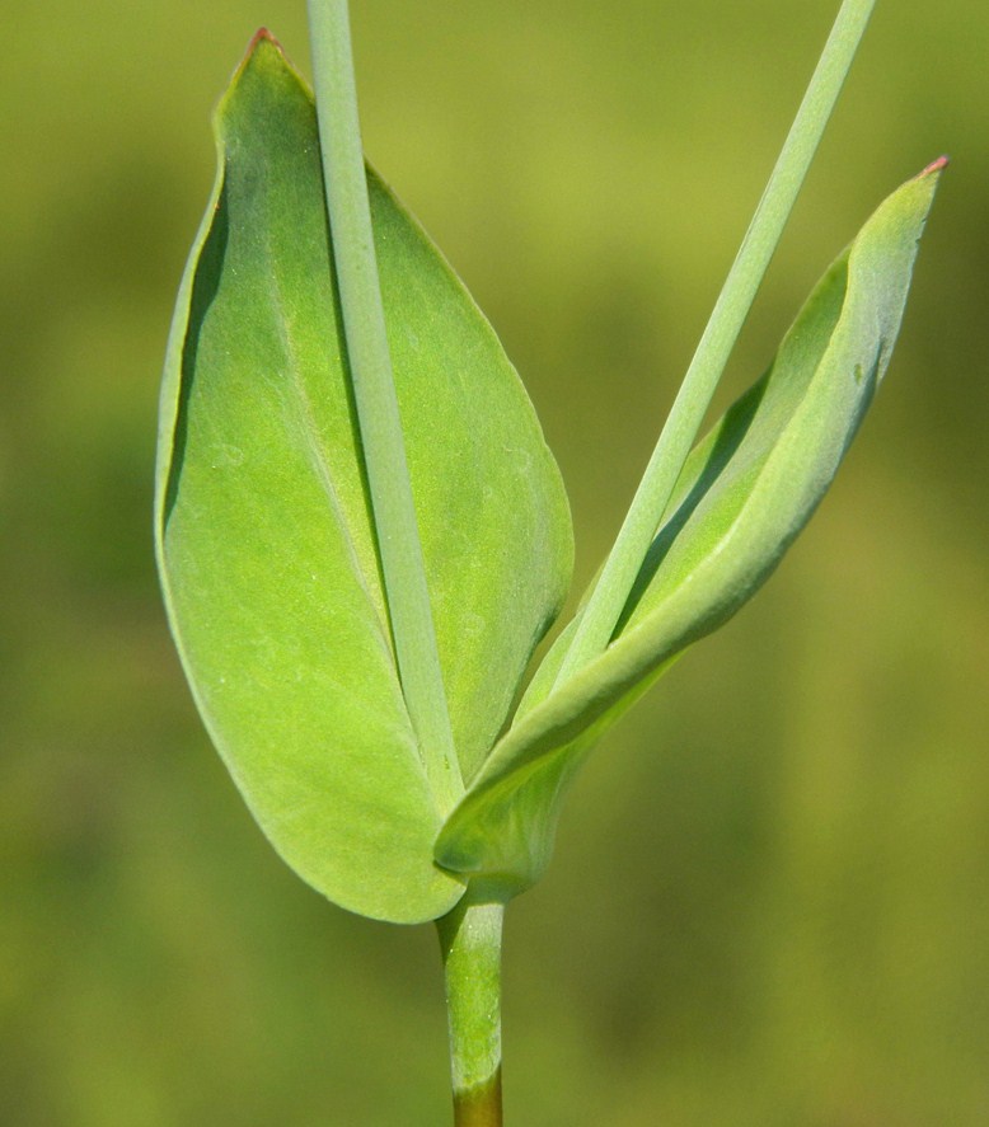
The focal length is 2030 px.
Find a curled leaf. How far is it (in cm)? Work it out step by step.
Location: (706, 543)
Edge pixels: (472, 873), (940, 161)
Apparent size = √((940 - 472)² + (873 - 161)²) = 852 px
Real size ≈ 3.7 cm
Depth = focal length · real size / apparent size = 2030 · 3.7 / 852 = 8.8 cm
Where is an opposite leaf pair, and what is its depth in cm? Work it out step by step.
Location: (473, 519)
Edge pixels: (251, 804), (937, 163)
Apparent size = √((937 - 251)² + (804 - 163)²) = 939 px
Real size ≈ 4.3 cm
Depth = focal length · real size / apparent size = 2030 · 4.3 / 939 = 9.3 cm
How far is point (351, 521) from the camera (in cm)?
9.7
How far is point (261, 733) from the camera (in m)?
0.090
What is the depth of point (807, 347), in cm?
9.6
